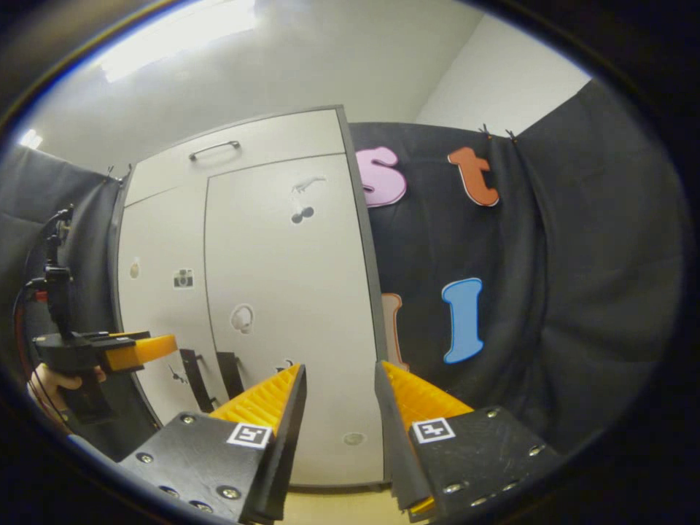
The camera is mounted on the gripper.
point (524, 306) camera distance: 25.1 in
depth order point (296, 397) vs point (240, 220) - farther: point (240, 220)
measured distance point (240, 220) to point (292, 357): 10.1 in
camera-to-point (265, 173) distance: 14.2 in
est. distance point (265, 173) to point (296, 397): 15.1 in
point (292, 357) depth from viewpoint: 12.5 in
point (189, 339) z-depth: 12.2 in
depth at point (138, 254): 12.6 in
